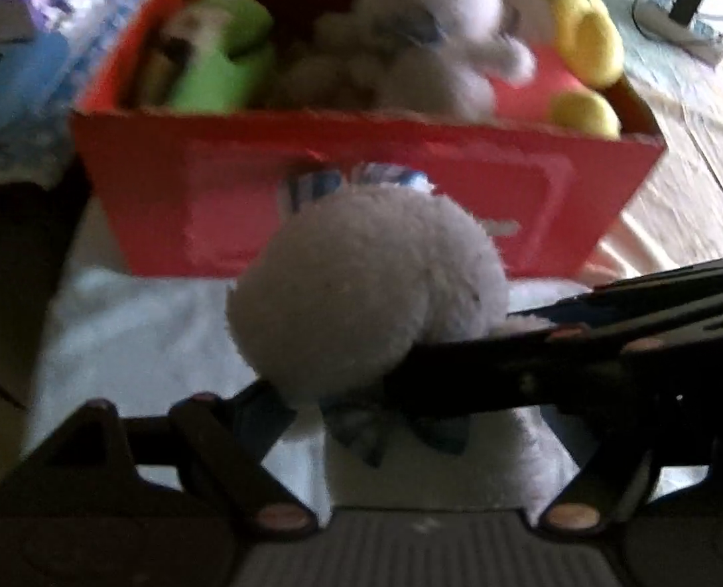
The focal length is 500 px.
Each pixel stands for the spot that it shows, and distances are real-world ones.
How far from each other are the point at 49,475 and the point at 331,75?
0.251 metres

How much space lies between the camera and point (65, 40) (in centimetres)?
40.9

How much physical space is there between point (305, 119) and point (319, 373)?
0.123 meters

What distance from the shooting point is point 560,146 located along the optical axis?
21.4 cm

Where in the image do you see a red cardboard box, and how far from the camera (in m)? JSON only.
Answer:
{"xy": [249, 193], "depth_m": 0.232}

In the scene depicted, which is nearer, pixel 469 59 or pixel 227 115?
pixel 227 115

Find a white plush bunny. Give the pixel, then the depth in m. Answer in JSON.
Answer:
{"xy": [369, 290], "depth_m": 0.108}

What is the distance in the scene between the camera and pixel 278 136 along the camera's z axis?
0.667 ft

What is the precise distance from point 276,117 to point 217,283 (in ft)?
0.424

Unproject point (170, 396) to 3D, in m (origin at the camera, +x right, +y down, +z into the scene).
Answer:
(-0.105, 0.057, 0.253)

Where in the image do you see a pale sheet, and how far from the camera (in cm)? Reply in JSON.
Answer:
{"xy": [136, 336], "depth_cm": 26.9}

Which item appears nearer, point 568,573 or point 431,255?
point 568,573

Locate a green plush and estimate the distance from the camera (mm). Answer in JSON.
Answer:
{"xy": [223, 58], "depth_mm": 235}

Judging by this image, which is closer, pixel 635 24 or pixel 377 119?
pixel 377 119

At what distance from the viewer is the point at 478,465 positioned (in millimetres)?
112

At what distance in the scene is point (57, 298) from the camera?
0.277 metres

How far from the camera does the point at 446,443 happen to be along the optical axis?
11.3 centimetres

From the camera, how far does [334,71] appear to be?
26.3 centimetres

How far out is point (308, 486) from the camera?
0.238 metres

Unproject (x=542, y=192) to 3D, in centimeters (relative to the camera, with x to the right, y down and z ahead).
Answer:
(9.5, -5.3, 24.4)

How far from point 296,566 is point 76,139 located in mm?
214
